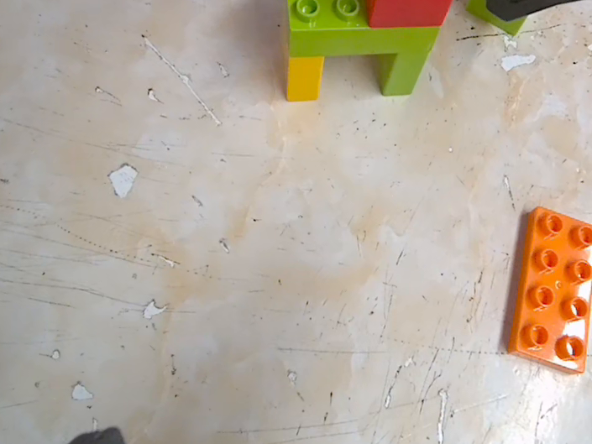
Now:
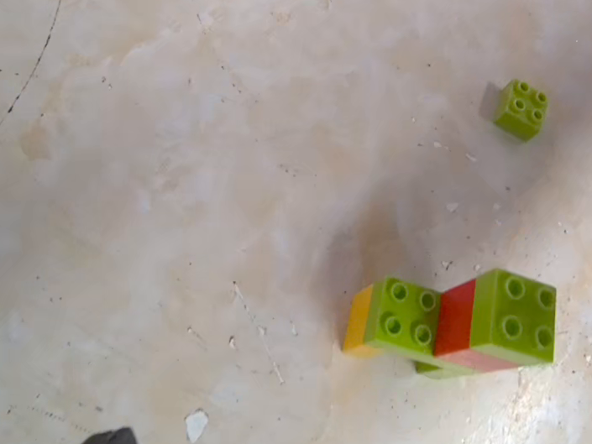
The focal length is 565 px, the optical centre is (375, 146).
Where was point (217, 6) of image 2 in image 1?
out of view
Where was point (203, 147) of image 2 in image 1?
out of view
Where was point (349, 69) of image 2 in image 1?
out of view
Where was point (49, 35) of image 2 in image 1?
out of view
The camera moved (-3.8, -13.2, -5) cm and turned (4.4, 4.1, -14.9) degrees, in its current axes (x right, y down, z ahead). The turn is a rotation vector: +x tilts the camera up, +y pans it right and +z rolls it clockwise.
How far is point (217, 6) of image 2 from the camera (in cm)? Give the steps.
Match in image 1: out of view, so can't triangulate
Depth by eye ≈ 38.5 cm
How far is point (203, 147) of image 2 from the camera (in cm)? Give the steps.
Match in image 1: out of view, so can't triangulate
Depth by eye ≈ 34.4 cm
